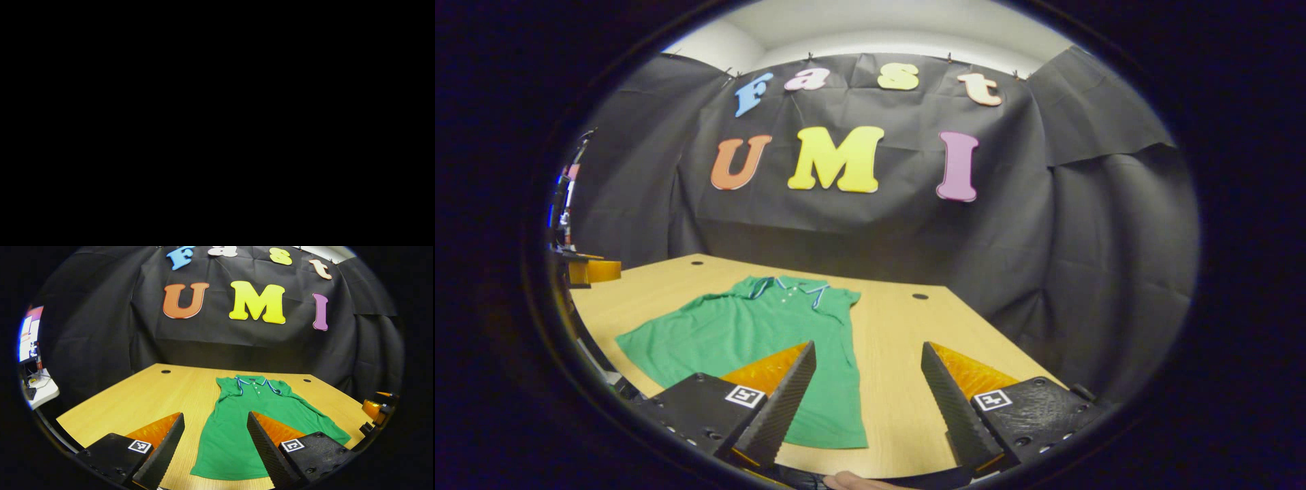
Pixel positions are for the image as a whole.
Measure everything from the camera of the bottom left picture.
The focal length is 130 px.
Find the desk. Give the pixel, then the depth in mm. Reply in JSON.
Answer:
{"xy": [141, 396], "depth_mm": 388}

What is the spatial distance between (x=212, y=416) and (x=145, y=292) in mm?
919

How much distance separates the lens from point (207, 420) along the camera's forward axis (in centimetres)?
31.2

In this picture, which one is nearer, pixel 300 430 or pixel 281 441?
pixel 281 441

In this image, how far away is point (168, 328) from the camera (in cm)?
73.2

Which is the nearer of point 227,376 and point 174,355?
point 227,376

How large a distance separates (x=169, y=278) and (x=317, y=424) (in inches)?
46.45

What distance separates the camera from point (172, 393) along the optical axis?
0.445 m

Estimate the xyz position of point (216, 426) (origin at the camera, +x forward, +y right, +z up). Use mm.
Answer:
(294, 1, -166)

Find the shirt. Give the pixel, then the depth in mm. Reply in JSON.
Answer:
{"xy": [233, 430], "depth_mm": 281}

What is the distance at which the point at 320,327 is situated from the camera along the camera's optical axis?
24.10 inches

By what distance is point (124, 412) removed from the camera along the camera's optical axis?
28.1 cm

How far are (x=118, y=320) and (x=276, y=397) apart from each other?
3.270 ft

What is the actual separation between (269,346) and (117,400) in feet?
2.606

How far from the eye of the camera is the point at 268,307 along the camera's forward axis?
64.9 centimetres

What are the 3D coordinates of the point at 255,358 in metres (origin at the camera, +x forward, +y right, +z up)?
(0.742, 0.230, 0.062)

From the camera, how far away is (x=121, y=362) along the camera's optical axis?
70.7 cm

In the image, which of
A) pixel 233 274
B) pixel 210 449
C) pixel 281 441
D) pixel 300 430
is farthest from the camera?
pixel 233 274

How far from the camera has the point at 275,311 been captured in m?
0.651
